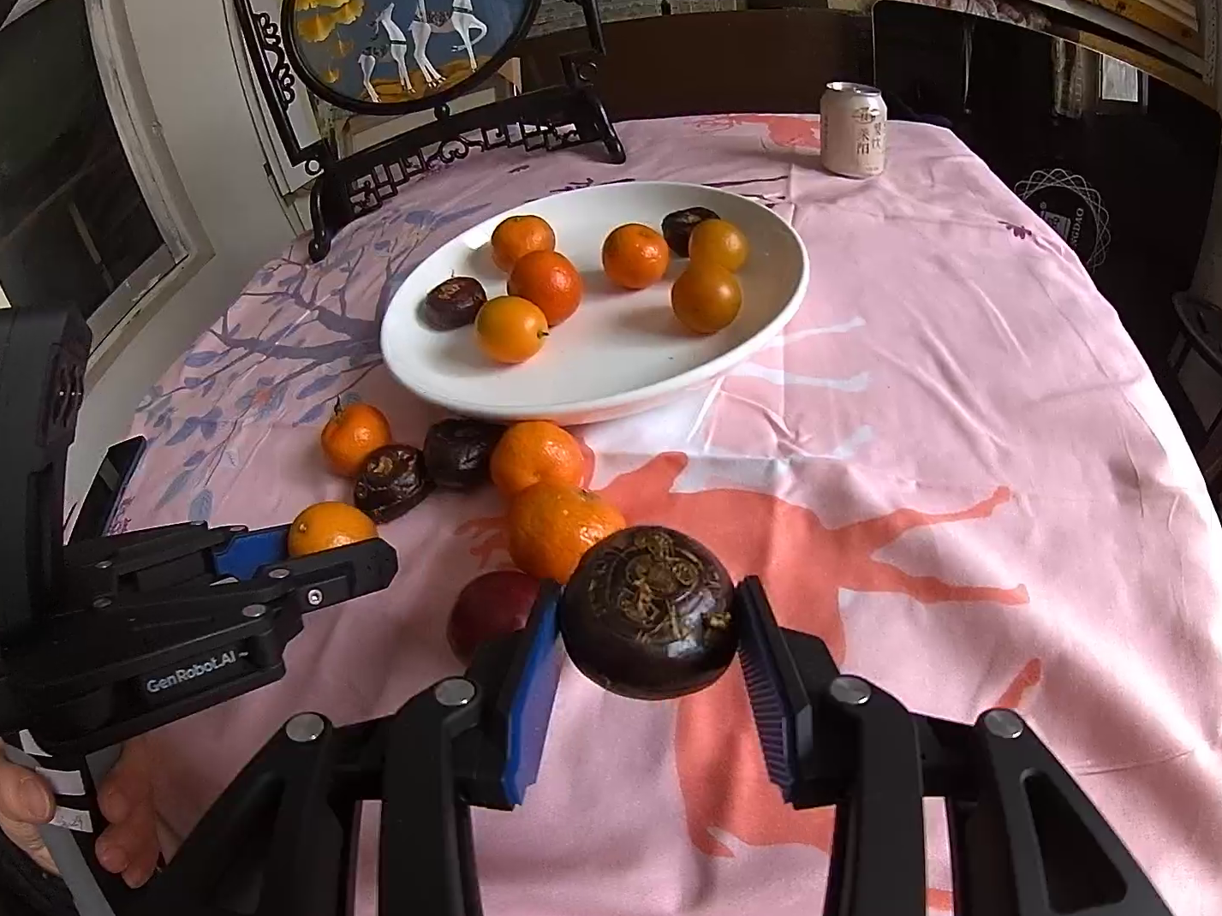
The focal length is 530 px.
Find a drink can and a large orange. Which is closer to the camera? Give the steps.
Drink can: pixel (849, 110), depth ≈ 38.0 cm
Large orange: pixel (555, 523), depth ≈ 17.9 cm
Compare the depths: 17.9 < 38.0
Answer: large orange
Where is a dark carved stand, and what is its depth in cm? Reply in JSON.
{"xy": [550, 118], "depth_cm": 53.0}
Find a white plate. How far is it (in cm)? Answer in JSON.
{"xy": [621, 353], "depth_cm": 27.8}
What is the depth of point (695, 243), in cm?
29.9
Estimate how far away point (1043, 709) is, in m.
0.132
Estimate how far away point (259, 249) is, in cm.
110.6
